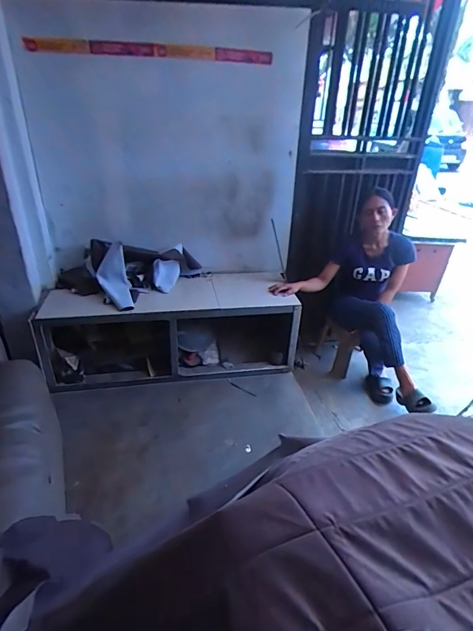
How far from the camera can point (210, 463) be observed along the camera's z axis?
1.450 meters

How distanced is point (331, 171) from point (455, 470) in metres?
1.563

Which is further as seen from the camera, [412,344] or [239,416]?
[412,344]

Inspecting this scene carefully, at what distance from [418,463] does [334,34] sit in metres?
1.871

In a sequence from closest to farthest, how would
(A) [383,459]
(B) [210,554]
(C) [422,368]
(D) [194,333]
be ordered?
(B) [210,554] → (A) [383,459] → (D) [194,333] → (C) [422,368]

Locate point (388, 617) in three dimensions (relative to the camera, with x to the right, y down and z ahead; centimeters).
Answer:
(15.7, 31.2, 39.0)

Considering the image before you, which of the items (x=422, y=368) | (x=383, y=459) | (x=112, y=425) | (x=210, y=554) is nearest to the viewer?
(x=210, y=554)

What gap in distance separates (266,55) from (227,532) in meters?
1.743

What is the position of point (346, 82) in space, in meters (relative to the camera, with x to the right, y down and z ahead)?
(0.579, -1.223, 1.978)

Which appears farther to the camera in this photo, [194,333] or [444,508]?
[194,333]

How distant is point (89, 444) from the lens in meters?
1.472

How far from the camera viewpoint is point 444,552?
1.556 ft

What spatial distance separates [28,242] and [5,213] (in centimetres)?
36.1

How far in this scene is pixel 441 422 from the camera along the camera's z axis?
72.9 cm

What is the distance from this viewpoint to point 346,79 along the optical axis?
1.981m

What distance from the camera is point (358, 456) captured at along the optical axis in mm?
629

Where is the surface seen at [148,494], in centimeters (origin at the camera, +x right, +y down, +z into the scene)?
(-31.5, 63.7, 134.1)

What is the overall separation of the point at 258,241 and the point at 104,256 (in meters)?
0.779

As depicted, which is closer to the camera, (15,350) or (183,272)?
(15,350)

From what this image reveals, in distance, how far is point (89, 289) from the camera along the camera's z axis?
171.1cm

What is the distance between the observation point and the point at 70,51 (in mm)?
1366

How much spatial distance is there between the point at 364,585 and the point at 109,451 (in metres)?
1.247

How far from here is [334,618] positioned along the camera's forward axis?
0.397 metres
